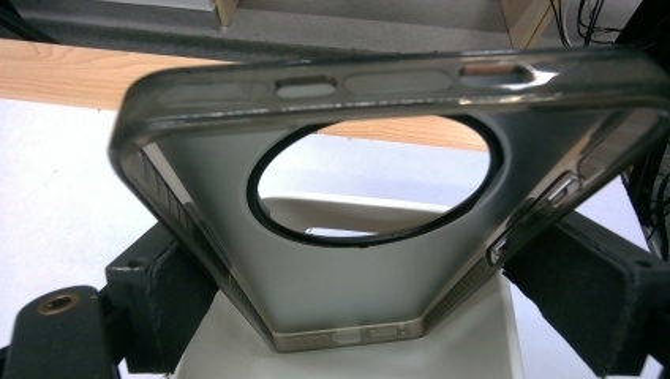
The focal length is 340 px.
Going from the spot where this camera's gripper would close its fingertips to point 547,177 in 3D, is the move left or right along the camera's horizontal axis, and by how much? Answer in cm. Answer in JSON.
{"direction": "right", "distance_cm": 2.9}

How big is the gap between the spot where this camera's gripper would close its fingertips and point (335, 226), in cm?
2.3

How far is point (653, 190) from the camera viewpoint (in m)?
0.99

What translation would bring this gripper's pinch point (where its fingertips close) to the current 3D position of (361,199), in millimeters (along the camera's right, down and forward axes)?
(1, -3, 11)

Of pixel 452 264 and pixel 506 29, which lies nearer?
pixel 452 264

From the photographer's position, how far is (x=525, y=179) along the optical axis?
6.1 cm

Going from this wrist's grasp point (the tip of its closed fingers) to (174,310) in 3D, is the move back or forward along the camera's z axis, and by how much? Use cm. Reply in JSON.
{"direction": "back", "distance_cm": 4.0}

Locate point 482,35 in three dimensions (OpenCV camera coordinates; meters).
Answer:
(0.592, -0.614, 1.363)

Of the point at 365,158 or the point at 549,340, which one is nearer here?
the point at 549,340

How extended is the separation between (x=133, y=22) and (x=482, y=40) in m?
1.39

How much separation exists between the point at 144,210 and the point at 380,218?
17.3 centimetres

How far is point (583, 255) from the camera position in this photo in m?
0.07

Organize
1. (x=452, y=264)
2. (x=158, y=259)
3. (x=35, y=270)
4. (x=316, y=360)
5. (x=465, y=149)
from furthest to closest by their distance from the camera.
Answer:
1. (x=465, y=149)
2. (x=35, y=270)
3. (x=316, y=360)
4. (x=452, y=264)
5. (x=158, y=259)

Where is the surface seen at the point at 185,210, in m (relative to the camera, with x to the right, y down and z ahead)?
(-0.026, 0.004, 0.061)

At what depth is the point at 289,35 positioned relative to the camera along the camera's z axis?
134.0cm

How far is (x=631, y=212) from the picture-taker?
0.763ft

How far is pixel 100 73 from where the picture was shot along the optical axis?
323mm

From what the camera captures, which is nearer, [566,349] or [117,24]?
[566,349]

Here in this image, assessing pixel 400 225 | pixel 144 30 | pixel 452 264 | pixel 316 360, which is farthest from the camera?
pixel 144 30

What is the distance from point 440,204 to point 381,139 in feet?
0.26

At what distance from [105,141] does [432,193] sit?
24.3 cm

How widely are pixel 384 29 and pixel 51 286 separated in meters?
1.41

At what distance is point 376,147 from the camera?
0.26 meters

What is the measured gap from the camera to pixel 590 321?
0.07 m

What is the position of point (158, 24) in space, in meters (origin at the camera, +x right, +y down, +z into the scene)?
(-0.697, -0.654, 1.352)

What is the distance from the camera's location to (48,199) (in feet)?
0.74

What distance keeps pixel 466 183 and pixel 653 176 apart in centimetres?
103.9
